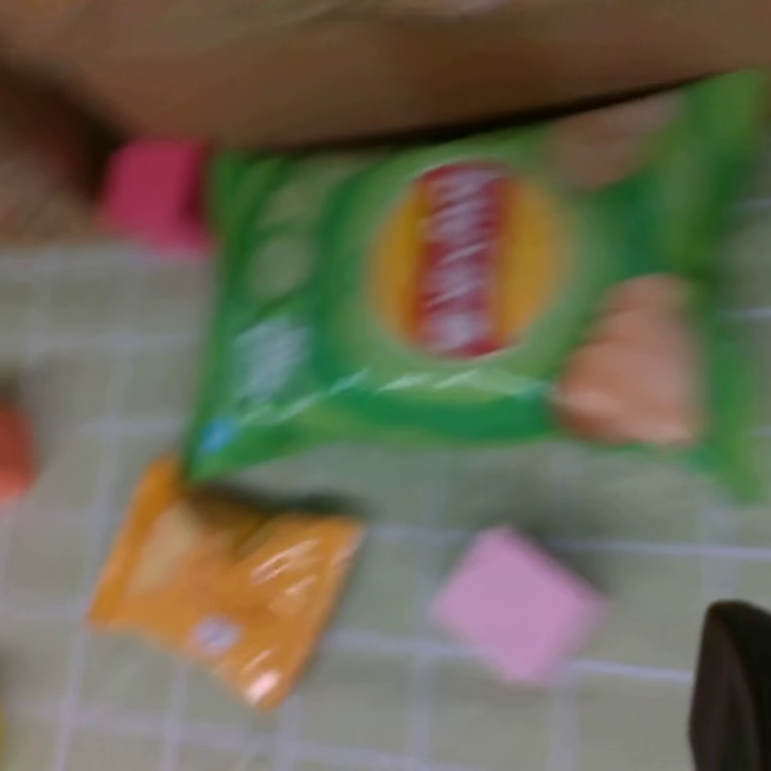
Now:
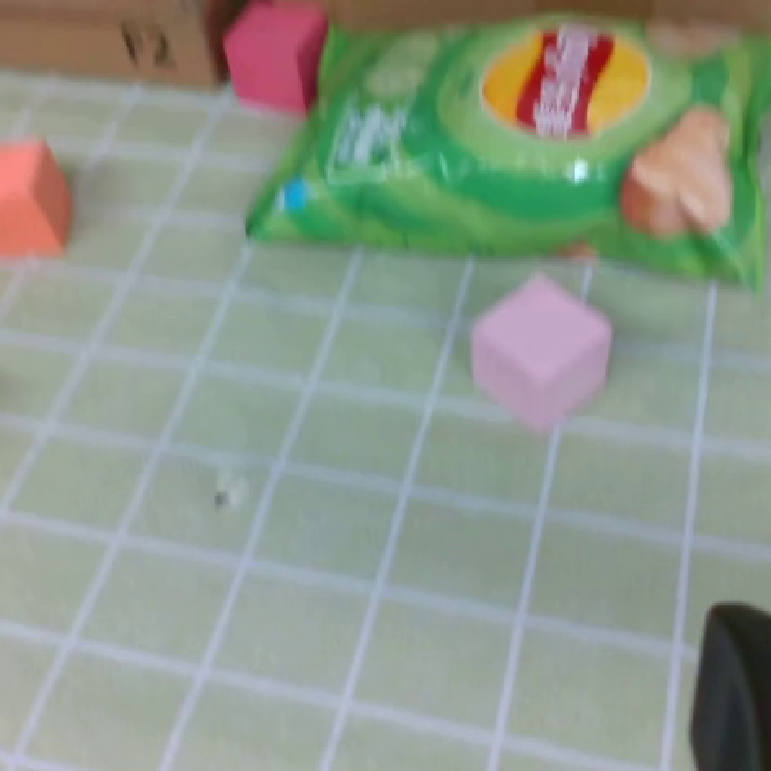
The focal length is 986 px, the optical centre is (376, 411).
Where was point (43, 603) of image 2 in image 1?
out of view
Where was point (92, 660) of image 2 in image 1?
out of view
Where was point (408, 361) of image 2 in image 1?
[384, 600]
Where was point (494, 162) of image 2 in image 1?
[411, 398]
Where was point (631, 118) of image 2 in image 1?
[556, 316]
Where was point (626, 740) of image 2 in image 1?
out of view
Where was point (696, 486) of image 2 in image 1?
hidden
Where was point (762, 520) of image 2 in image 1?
out of view
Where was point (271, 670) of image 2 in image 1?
out of view
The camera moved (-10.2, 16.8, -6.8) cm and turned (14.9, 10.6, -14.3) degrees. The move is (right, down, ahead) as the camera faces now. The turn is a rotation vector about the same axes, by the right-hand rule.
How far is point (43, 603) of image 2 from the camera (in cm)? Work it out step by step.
In image 1: out of view, so can't triangulate
Depth by eye ~ 34.5 cm
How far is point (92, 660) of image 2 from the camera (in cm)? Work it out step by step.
In image 1: out of view, so can't triangulate
Depth by eye ~ 33.1 cm
